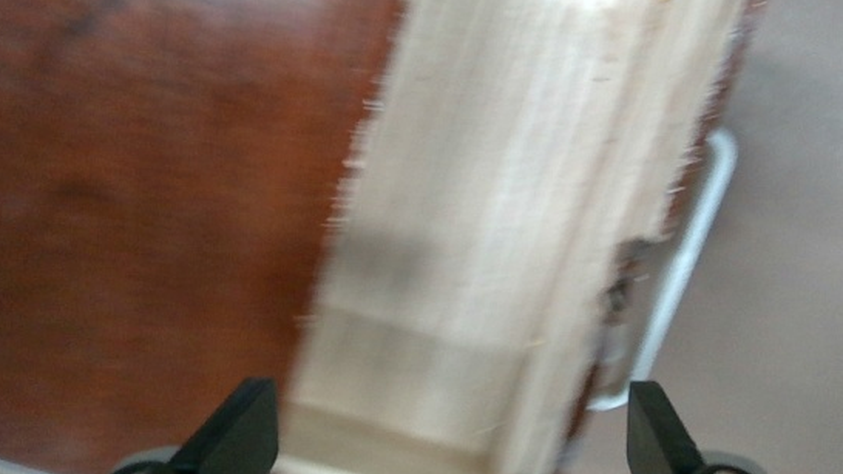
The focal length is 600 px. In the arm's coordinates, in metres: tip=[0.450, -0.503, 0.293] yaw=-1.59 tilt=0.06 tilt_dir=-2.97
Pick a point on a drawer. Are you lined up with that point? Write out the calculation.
Drawer: at (516, 196)
Going straight down, the gripper lands at: (469, 243)
Offset right in the picture ~ 0.028 m
Offset up in the picture ~ 0.029 m
Picture right, in the arm's axes = (cos(yaw), sin(yaw)) = (cos(-1.59), sin(-1.59)) = (-0.019, -1.000)
Picture up, in the arm's axes = (-sin(yaw), cos(yaw)) = (1.000, -0.019)
Move = offset right * picture right + offset up * picture up = 0.028 * (-0.019, -1.000) + 0.029 * (1.000, -0.019) = (0.028, -0.029) m
New position = tip + move = (0.450, -0.503) + (0.028, -0.029) = (0.478, -0.532) m
Length of the move = sqrt(0.028**2 + (-0.029)**2) = 0.040 m
Lined up (within 0.02 m)? 0.040 >= 0.02, so no
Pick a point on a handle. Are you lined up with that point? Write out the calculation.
Handle: at (686, 257)
Going straight down, the gripper lands at: (469, 243)
Offset right in the picture ~ 0.117 m
Offset up in the picture ~ 0.000 m
Picture right, in the arm's axes = (cos(yaw), sin(yaw)) = (cos(-1.59), sin(-1.59)) = (-0.019, -1.000)
Picture up, in the arm's axes = (-sin(yaw), cos(yaw)) = (1.000, -0.019)
Move = offset right * picture right + offset up * picture up = 0.117 * (-0.019, -1.000) + 0.000 * (1.000, -0.019) = (-0.002, -0.117) m
New position = tip + move = (0.450, -0.503) + (-0.002, -0.117) = (0.448, -0.620) m
Length of the move = sqrt((-0.002)**2 + (-0.117)**2) = 0.117 m
Lined up (within 0.02 m)? 0.117 >= 0.02, so no
